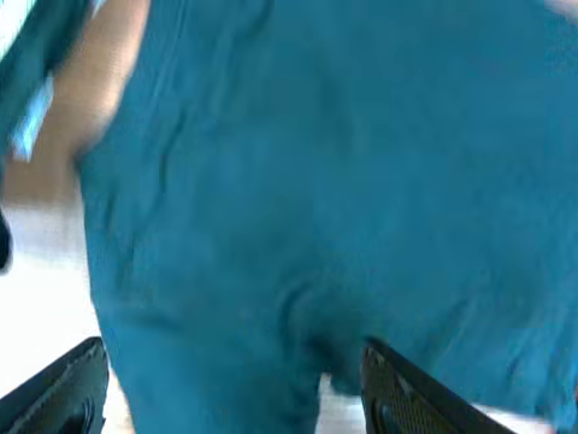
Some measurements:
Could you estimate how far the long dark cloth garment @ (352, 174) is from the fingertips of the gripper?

About 0.235 m from the long dark cloth garment @ (352, 174).

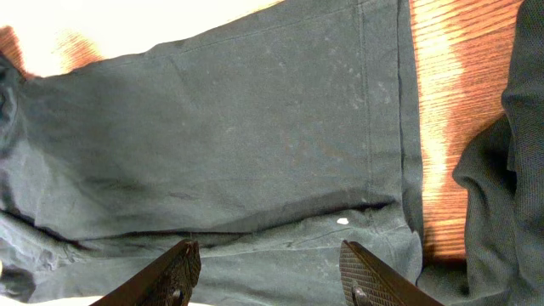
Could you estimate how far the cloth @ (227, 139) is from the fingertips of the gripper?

About 0.154 m from the cloth @ (227, 139).

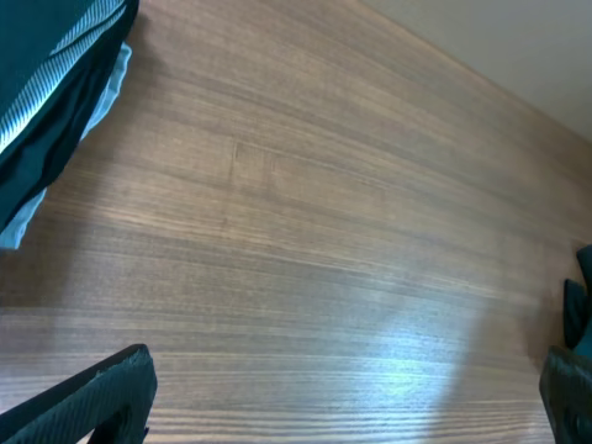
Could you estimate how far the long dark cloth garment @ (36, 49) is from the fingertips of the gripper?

About 0.250 m from the long dark cloth garment @ (36, 49).

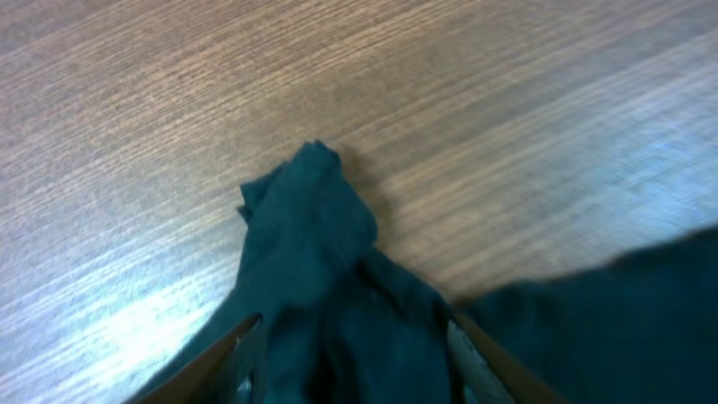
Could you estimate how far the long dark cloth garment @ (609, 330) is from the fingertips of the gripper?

About 0.097 m from the long dark cloth garment @ (609, 330).

